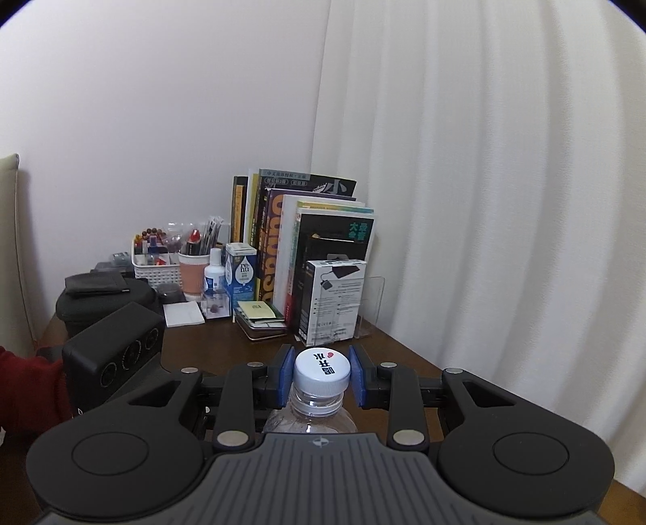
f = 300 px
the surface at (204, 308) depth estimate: 56 cm
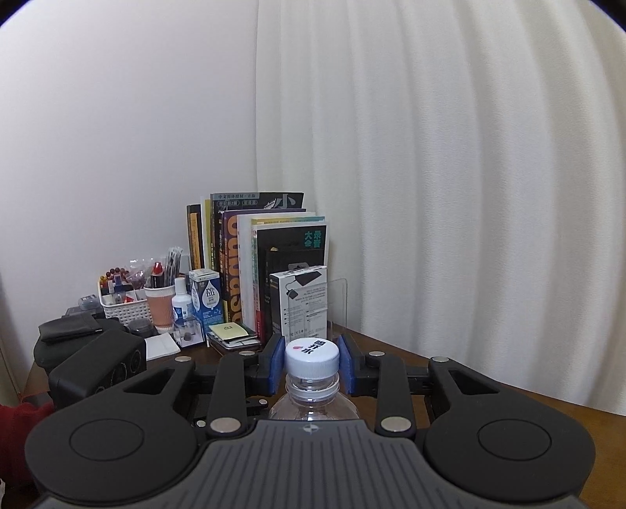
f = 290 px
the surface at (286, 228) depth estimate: 52 cm
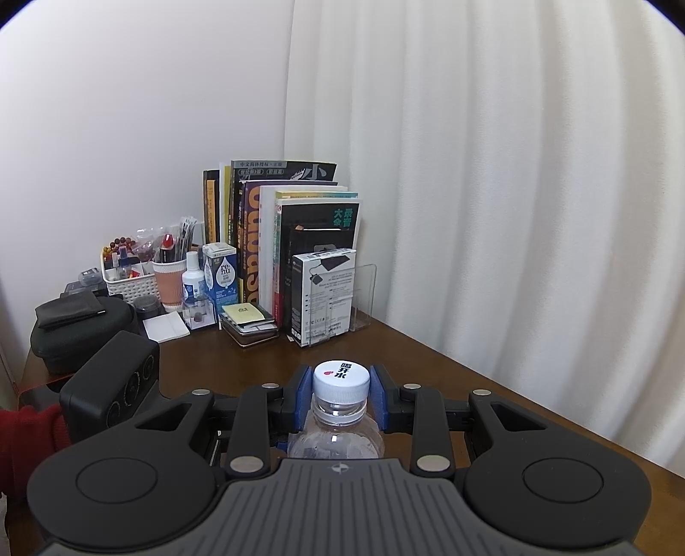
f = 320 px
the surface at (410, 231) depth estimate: 51 cm
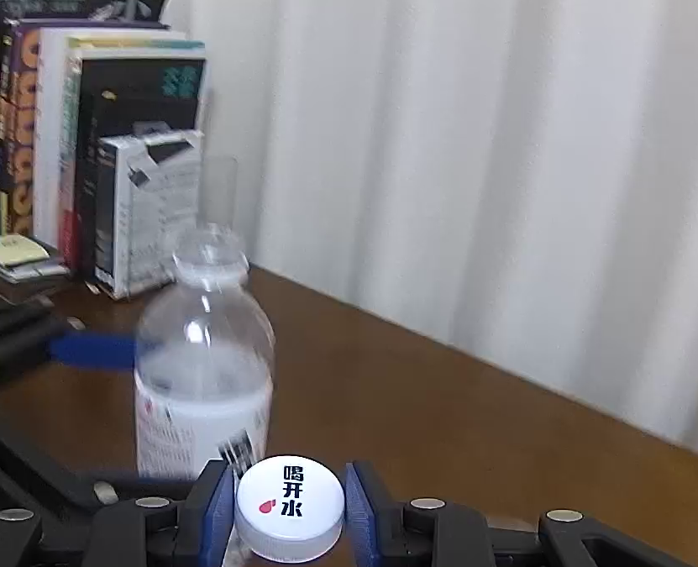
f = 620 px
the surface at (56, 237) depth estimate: 57 cm
